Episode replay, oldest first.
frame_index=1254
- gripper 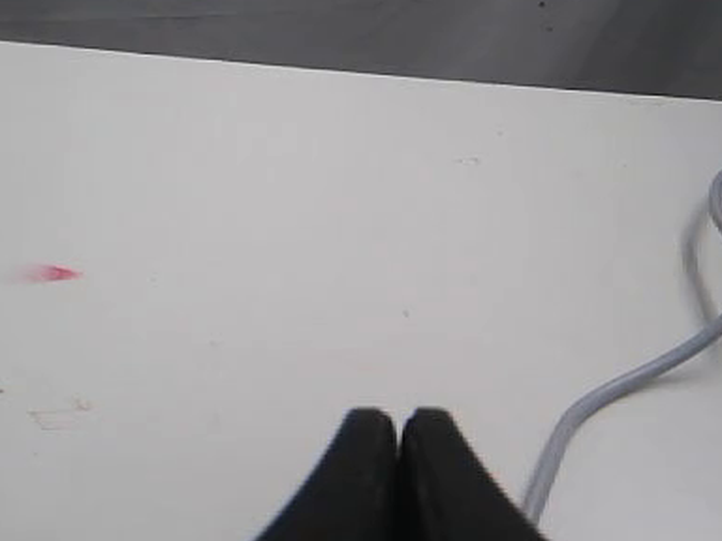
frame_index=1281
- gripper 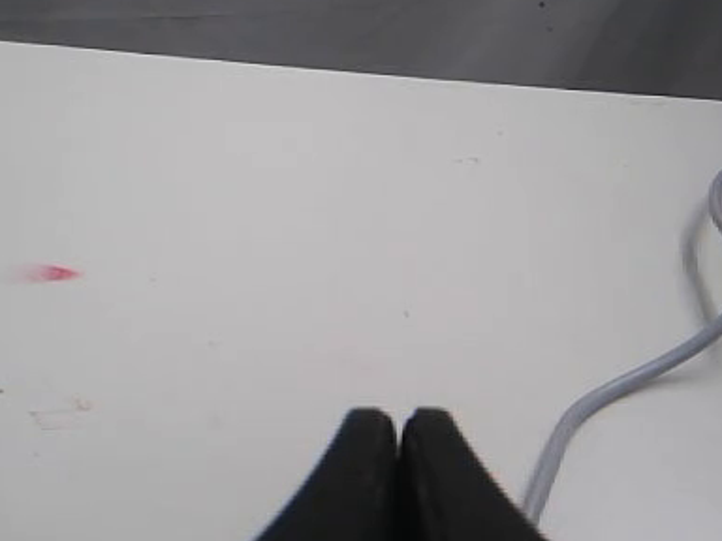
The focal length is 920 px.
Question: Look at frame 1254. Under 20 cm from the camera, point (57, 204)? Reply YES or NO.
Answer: NO

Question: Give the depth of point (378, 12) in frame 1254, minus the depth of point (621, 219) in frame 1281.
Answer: 71.0 cm

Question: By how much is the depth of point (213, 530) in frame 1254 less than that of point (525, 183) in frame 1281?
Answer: 23.7 cm

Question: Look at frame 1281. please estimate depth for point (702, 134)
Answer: 64.1 cm

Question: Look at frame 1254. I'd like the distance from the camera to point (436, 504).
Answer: 9.0 cm

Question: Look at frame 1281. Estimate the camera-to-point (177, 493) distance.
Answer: 34.8 cm

